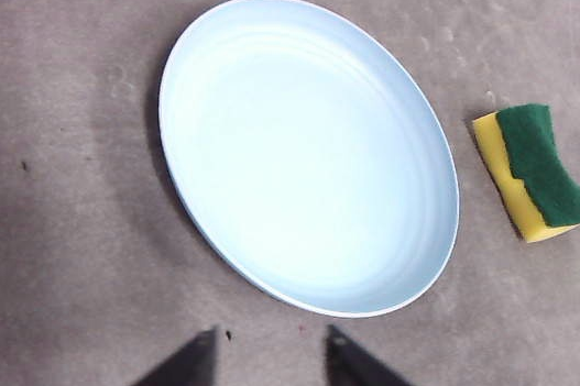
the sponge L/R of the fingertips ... right
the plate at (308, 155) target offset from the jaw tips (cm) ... right 2.2, up 1.3 and forward 20.2
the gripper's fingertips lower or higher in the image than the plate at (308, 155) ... lower
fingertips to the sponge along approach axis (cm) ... 26.3
